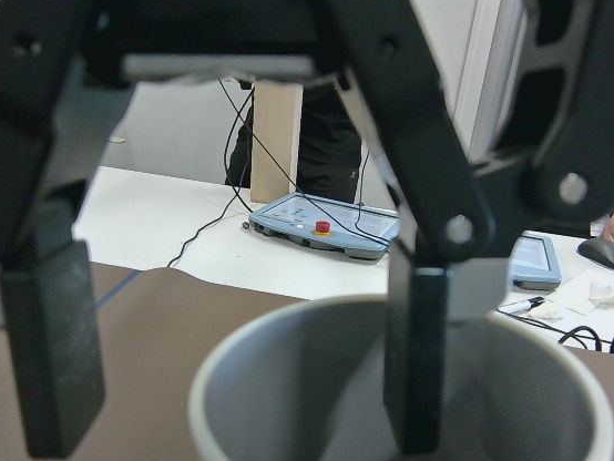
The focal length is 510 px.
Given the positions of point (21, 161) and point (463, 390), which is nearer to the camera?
point (21, 161)

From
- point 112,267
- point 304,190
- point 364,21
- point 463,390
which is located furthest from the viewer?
point 304,190

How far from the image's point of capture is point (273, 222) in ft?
3.42

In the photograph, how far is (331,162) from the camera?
1.53 m

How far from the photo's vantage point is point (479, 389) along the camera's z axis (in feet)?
0.44

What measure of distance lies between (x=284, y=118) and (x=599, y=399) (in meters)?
1.10

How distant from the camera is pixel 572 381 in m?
0.11

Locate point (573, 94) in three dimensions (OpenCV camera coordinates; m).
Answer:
(0.045, -0.023, 0.086)

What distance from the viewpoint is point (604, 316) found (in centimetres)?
84.7

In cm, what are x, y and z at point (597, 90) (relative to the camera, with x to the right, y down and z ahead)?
(4.9, -2.4, 8.5)

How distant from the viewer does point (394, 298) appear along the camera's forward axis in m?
0.10

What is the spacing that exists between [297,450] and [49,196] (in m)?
0.09

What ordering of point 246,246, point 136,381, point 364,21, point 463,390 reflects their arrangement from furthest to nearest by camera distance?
1. point 246,246
2. point 136,381
3. point 463,390
4. point 364,21

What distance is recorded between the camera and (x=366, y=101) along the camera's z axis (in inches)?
3.28

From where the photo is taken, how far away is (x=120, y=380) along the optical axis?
46.2 cm

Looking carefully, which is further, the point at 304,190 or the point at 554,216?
the point at 304,190

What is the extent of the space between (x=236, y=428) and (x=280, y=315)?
0.03 m

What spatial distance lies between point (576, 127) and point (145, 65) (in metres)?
0.07

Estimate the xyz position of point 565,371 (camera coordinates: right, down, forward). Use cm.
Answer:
(5.7, 3.1, 11.1)

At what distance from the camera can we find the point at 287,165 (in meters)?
1.20

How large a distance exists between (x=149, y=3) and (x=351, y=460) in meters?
0.12

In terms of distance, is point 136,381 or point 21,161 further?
point 136,381
